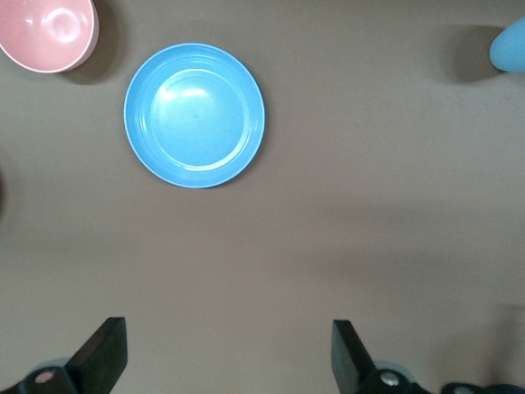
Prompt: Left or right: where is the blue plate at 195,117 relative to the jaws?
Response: Left

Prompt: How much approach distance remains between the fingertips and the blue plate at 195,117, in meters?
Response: About 0.362 meters

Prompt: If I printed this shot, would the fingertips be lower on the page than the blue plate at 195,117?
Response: Yes

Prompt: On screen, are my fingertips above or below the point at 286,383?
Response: Above

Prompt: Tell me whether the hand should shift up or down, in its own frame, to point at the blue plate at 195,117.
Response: Up

